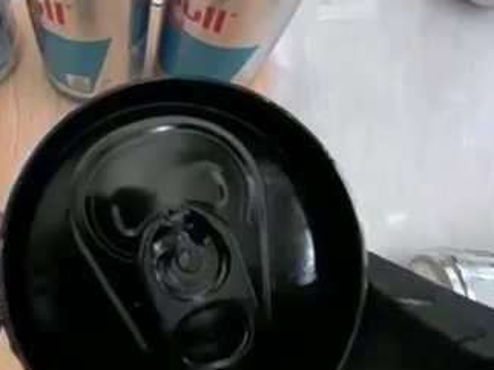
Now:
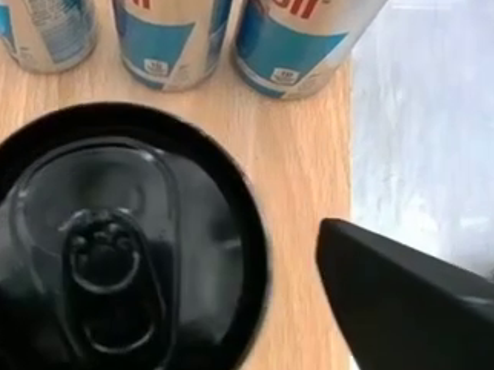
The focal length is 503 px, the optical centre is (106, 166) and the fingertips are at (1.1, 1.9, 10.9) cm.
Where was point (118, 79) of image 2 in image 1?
[44, 94]
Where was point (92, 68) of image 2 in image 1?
[17, 84]
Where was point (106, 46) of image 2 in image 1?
[30, 62]
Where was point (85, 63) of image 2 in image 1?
[9, 79]
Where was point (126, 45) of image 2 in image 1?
[47, 60]
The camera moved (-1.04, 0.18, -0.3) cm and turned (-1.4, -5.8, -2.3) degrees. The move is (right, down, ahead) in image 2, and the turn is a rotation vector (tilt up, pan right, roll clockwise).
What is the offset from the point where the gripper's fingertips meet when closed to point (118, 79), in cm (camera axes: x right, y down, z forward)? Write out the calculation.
Match in image 1: (44, 94)
Lens distortion: small
Corrected for the turn = (44, 94) rotated by (1.4, 5.8, 2.3) degrees = (98, 81)
Disparity in x = 98 - 118 = -20 px
Pixels from centre = 98 - 106 = -8 px
Depth = (focal length · move right - pixels from centre · move ahead) / disparity = (503 · (-1.04) - (-8) · (-0.3)) / (-20) = (-523.12 - 2.4) / (-20) = -525.52 / (-20) = 26.3 cm
Right of the camera = (x - centre x) · depth / focal length = (118 - 106) · 26.3 / 503 = 0.6 cm
Down from the camera = (y - centre y) · depth / focal length = (79 - 166) · 26.3 / 503 = -4.5 cm
Offset = (right, down, depth) - fingertips = (0.6, -4.5, 26.3) - (1.1, 1.9, 10.9) = (-0.5, -6.4, 15.4) cm
Would closing now pinch that exact spot? no
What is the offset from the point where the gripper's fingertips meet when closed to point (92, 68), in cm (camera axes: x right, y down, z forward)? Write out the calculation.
Match in image 1: (17, 84)
Lens distortion: small
Corrected for the turn = (17, 84) rotated by (1.4, 5.8, 2.3) degrees = (72, 70)
Disparity in x = 72 - 92 = -20 px
Pixels from centre = 72 - 106 = -34 px
Depth = (focal length · move right - pixels from centre · move ahead) / disparity = (503 · (-1.04) - (-34) · (-0.3)) / (-20) = (-523.12 - 10.2) / (-20) = -533.32 / (-20) = 26.7 cm
Right of the camera = (x - centre x) · depth / focal length = (92 - 106) · 26.7 / 503 = -0.7 cm
Down from the camera = (y - centre y) · depth / focal length = (68 - 166) · 26.7 / 503 = -5.2 cm
Offset = (right, down, depth) - fingertips = (-0.7, -5.2, 26.7) - (1.1, 1.9, 10.9) = (-1.8, -7.1, 15.8) cm
Would closing now pinch that exact spot? no
